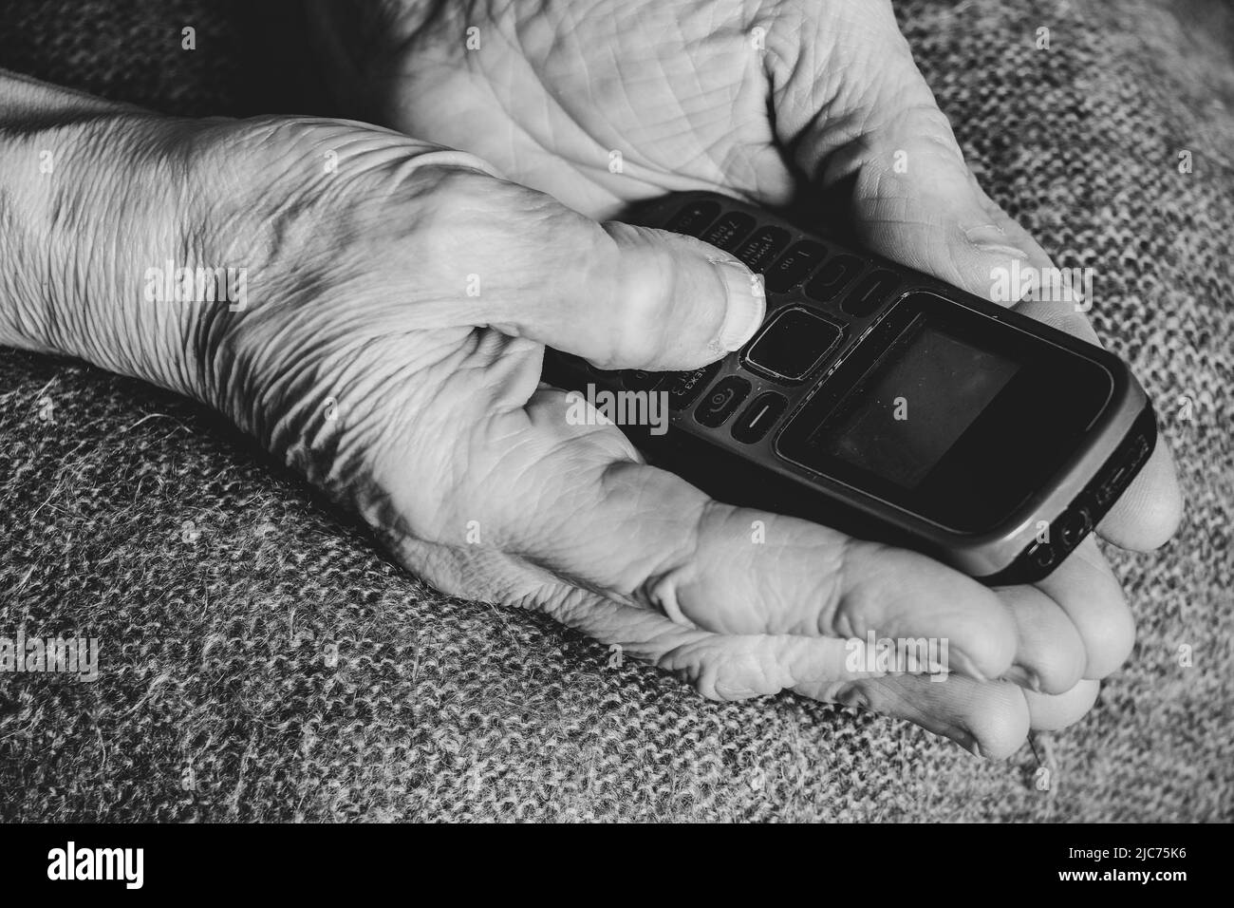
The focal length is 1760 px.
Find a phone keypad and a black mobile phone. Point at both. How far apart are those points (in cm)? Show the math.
Phone keypad: at (781, 330), depth ≈ 31.1 cm
Black mobile phone: at (889, 406), depth ≈ 29.7 cm
Difference in the image plane ≈ 2.2 cm
Depth difference = 31.1 - 29.7 = 1.4 cm
Straight-line distance = √(difference in the image plane² + depth difference²) = √(2.2² + 1.4²) = 2.6 cm
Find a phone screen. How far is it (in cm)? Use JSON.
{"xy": [914, 406], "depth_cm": 29.6}
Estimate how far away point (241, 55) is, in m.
0.377
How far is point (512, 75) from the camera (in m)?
0.345
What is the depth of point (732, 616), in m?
0.279
